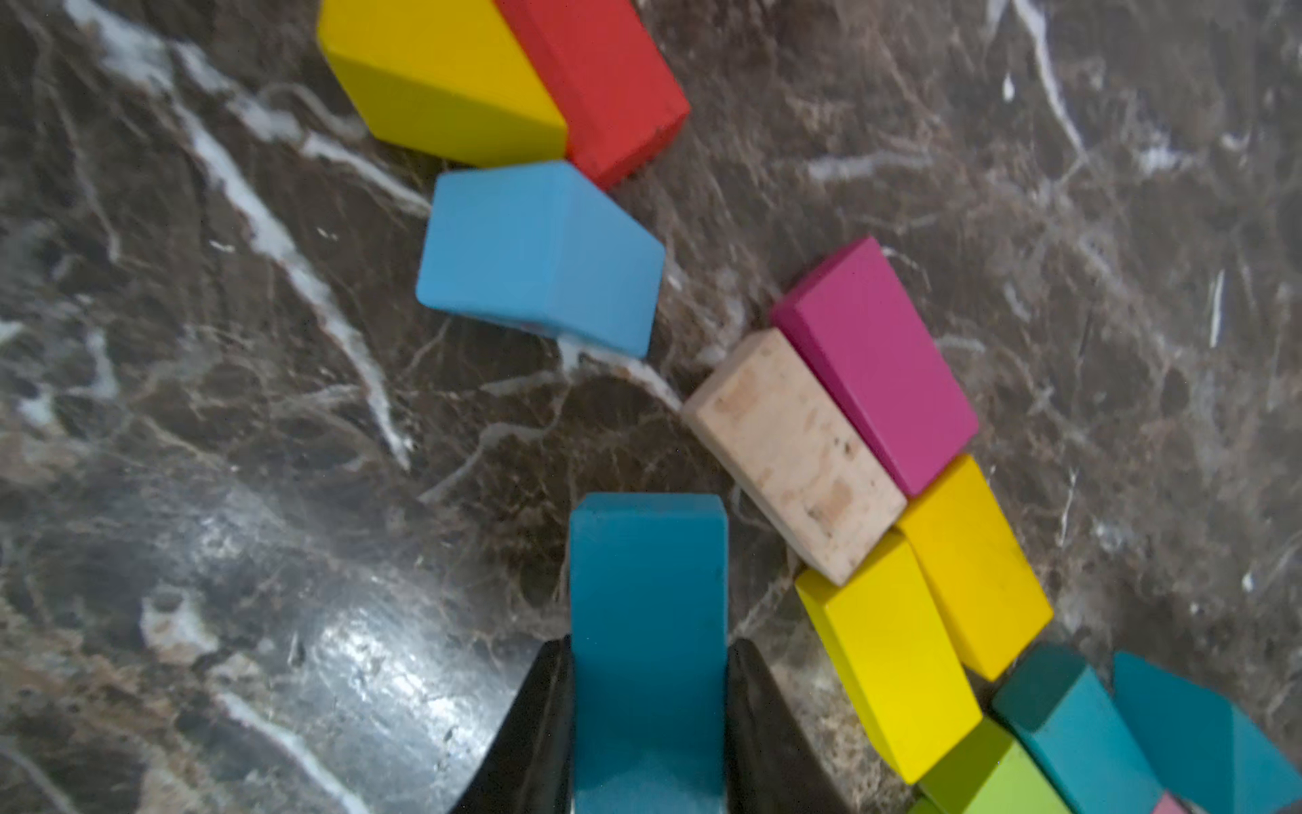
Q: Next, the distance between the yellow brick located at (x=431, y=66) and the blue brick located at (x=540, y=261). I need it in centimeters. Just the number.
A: 3.4
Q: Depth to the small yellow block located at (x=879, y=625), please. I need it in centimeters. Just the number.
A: 12.2
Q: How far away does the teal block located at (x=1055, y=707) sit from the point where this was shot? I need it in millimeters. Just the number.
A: 140
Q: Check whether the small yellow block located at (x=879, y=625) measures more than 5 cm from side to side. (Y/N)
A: N.
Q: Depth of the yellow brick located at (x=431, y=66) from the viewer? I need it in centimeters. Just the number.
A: 7.7
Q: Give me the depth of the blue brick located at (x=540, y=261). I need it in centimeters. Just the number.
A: 8.5
